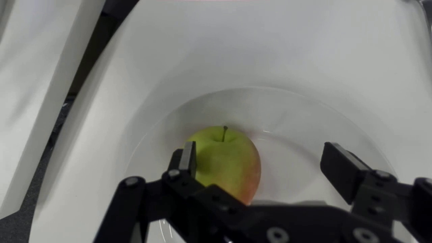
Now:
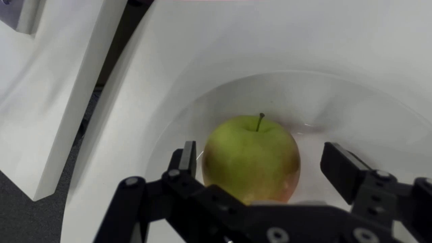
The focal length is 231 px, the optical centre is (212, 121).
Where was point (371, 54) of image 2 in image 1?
[317, 73]
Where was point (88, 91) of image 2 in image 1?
[59, 104]
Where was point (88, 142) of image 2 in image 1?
[58, 154]
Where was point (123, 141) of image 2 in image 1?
[96, 152]
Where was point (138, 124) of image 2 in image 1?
[112, 135]
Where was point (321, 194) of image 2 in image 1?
[278, 194]
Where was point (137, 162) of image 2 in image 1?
[111, 173]
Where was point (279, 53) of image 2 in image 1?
[243, 70]
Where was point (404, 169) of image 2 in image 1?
hidden
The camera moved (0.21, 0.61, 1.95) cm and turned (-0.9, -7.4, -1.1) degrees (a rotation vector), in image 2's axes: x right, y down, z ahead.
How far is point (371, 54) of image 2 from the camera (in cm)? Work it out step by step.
Same point in image 1: (317, 73)
Lens distortion: small
Corrected for the turn = (317, 73) rotated by (0.9, 7.4, 1.1) degrees = (357, 68)
Shift in x = 357 - 371 = -14 px
Pixels from centre = 357 - 212 = 145 px
Depth = (focal length * move right - pixels from centre * move ahead) / shift = (231 * 0.21 - 145 * 1.95) / (-14) = (48.51 - 282.75) / (-14) = -234.24 / (-14) = 16.7 cm
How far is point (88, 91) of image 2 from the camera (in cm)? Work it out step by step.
Same point in image 1: (59, 104)
Lens distortion: small
Corrected for the turn = (59, 104) rotated by (0.9, 7.4, 1.1) degrees = (99, 99)
Shift in x = 99 - 88 = 11 px
Pixels from centre = 99 - 212 = -113 px
Depth = (focal length * move right - pixels from centre * move ahead) / shift = (231 * 0.21 - (-113) * 1.95) / 11 = (48.51 - (-220.35)) / 11 = 268.86 / 11 = 24.4 cm
